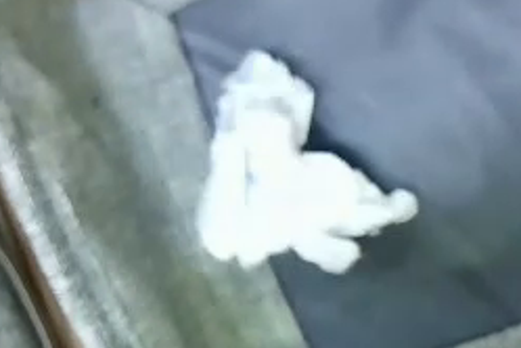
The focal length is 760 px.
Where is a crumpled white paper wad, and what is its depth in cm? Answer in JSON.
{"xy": [283, 172], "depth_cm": 27.3}
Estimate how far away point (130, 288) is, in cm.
24.3
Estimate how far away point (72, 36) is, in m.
0.257
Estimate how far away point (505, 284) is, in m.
0.289
